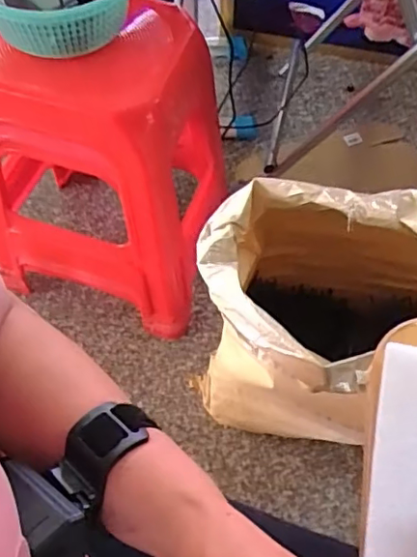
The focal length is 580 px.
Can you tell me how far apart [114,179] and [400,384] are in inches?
24.45

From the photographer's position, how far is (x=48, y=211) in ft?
4.51

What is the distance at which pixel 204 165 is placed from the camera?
1.17m

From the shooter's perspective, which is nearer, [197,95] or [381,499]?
[381,499]

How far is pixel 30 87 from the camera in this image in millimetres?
832

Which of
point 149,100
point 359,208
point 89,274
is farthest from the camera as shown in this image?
point 89,274

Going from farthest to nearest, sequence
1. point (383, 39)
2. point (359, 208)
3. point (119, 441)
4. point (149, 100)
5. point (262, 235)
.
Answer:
point (383, 39) > point (262, 235) > point (149, 100) > point (359, 208) > point (119, 441)

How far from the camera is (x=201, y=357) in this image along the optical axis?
3.846ft

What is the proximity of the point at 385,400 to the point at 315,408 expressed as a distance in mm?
486

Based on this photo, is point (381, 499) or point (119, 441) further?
point (381, 499)

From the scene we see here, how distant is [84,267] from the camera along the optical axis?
110.5cm

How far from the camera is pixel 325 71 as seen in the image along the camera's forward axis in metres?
1.62

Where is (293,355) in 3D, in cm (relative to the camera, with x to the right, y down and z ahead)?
(9.0, 8.1, 60.9)

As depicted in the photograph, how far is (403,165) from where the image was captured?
1.46 metres

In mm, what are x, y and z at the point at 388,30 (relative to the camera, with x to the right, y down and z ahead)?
(467, -641, 1544)

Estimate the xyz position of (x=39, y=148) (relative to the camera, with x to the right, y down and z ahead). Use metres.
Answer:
(-0.253, -0.193, 0.882)

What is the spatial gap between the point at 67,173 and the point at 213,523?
1.24 m

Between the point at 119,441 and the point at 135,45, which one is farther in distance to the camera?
the point at 135,45

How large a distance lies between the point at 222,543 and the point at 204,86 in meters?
0.91

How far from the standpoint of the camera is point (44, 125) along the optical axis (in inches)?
33.48

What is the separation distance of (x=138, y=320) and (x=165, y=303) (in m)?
0.12

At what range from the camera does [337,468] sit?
3.487 ft

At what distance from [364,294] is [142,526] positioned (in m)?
0.82
